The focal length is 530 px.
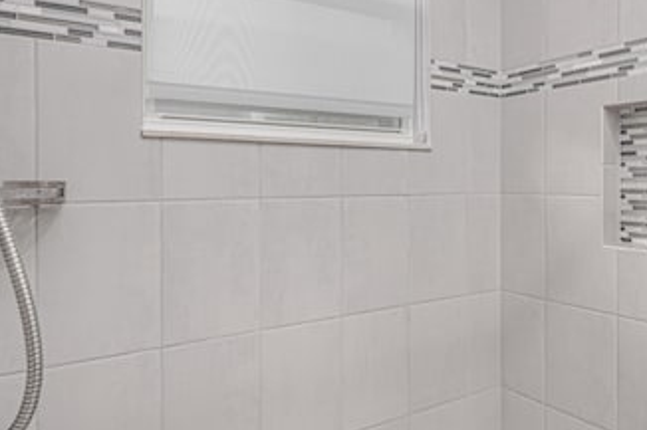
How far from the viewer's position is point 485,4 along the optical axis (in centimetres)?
169

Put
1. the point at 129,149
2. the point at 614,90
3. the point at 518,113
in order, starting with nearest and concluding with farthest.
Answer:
the point at 129,149, the point at 614,90, the point at 518,113

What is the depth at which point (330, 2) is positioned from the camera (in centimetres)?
145

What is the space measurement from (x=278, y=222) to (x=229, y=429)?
0.51 meters

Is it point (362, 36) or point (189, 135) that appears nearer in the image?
point (189, 135)

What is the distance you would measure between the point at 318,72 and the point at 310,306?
63 centimetres

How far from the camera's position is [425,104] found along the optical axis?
1.58 metres

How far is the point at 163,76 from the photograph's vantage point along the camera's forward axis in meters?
1.22

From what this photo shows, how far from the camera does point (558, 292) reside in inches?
60.2

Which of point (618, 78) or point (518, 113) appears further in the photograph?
point (518, 113)

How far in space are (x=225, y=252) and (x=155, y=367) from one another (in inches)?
11.5

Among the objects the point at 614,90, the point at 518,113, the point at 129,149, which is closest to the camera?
the point at 129,149

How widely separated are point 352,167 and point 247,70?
0.37 m

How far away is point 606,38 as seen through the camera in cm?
140

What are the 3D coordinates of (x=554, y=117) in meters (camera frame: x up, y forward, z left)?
(0.29, 1.54, -0.71)

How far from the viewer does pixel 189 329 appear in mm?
1222

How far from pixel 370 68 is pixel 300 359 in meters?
0.84

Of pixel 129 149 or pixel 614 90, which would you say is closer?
pixel 129 149

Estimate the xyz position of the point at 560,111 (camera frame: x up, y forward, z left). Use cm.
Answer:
(31, 152, -72)

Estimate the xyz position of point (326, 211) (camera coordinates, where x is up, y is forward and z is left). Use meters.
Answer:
(0.01, 1.40, -0.02)

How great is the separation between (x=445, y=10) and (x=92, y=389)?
1.40 m

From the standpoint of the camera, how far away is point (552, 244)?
155 cm

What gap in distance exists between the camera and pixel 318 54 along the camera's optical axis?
143cm
